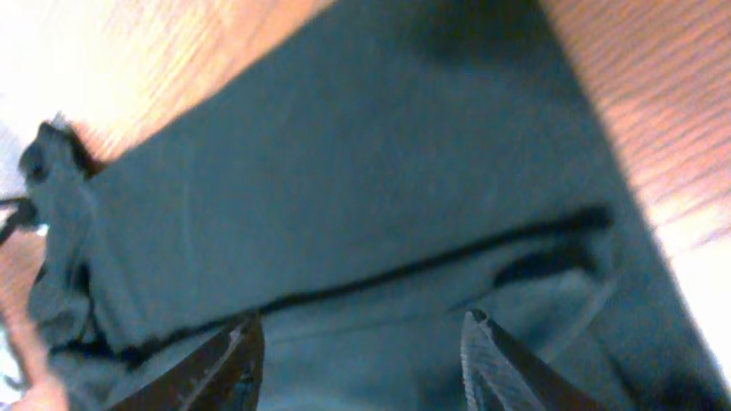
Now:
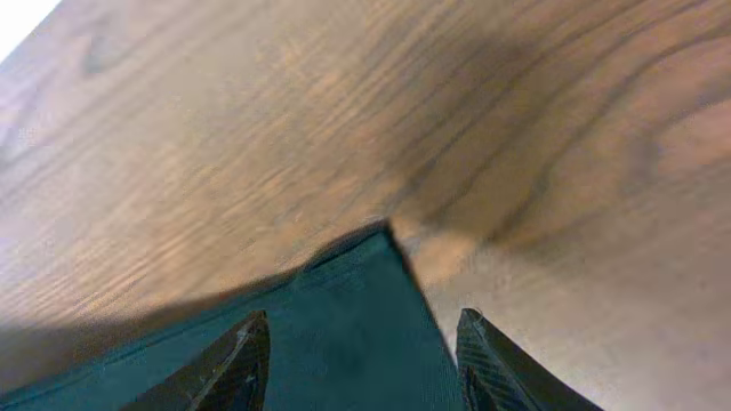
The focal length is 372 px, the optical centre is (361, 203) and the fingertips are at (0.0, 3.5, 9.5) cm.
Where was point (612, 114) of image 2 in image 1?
out of view
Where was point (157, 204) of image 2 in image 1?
out of view
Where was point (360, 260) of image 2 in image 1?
out of view
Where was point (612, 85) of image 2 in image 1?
out of view
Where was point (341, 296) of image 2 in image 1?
out of view
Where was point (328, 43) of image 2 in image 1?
out of view
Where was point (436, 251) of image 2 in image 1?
out of view
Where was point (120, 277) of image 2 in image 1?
[181, 49]
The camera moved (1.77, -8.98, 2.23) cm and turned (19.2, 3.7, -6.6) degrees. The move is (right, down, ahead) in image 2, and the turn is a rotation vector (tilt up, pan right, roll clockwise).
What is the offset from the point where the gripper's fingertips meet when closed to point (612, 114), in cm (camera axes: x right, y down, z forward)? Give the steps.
In image 1: out of view, so can't triangulate
Depth ≈ 15.1 cm
Right of the camera = (x - centre x) · depth / focal length = (612 - 361) · 15.1 / 372 = 10.2 cm
Down from the camera = (y - centre y) · depth / focal length = (114 - 203) · 15.1 / 372 = -3.6 cm
From the fingertips = (right, down, depth) - fingertips = (10.2, -3.6, 15.1) - (0.0, 3.5, 9.5) = (10.2, -7.1, 5.6) cm
If I closed now, would that point be between the fingertips? no
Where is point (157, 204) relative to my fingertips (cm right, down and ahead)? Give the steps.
In image 1: out of view, so can't triangulate
Depth ≈ 24.6 cm
Right of the camera ≈ -13.7 cm
Down from the camera ≈ 0.1 cm
From the fingertips = (right, down, depth) - fingertips = (-13.7, 0.1, 24.6) - (0.0, 3.5, 9.5) = (-13.7, -3.4, 15.1) cm
If I closed now, would that point be between the fingertips? no
